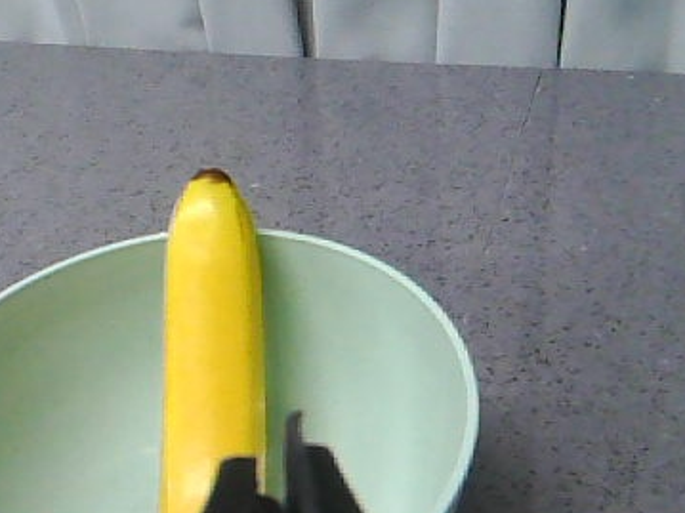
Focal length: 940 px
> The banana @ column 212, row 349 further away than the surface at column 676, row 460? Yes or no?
No
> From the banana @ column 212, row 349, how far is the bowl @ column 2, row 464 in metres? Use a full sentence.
Measured point to point, the banana @ column 212, row 349 and the bowl @ column 2, row 464 are 0.095m apart.
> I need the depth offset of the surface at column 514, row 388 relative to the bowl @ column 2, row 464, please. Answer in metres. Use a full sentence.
Seen from the camera, the surface at column 514, row 388 lies further off than the bowl @ column 2, row 464 by about 0.091m.
